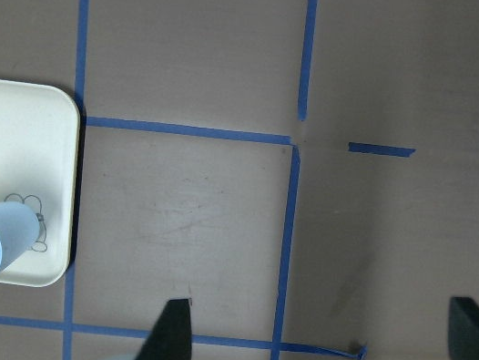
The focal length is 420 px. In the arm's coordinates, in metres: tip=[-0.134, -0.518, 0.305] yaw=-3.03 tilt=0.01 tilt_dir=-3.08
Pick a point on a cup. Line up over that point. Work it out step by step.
Cup: at (16, 220)
Spot straight below the gripper: (298, 173)
Gap right in the picture ≈ -0.289 m
Gap up in the picture ≈ -0.038 m
Picture right, in the arm's axes = (cos(yaw), sin(yaw)) = (cos(-3.03), sin(-3.03)) = (-0.994, -0.111)
Picture up, in the arm's axes = (-sin(yaw), cos(yaw)) = (0.111, -0.994)
Move = gap right × picture right + gap up × picture up = -0.289 × (-0.994, -0.111) + (-0.038) × (0.111, -0.994) = (0.283, 0.070) m
Goal = tip + move = (-0.134, -0.518) + (0.283, 0.070) = (0.149, -0.448) m
Length of the move = √(0.283² + 0.070²) = 0.292 m
Lined up already (within 0.02 m)? 0.292 ≥ 0.02, so no
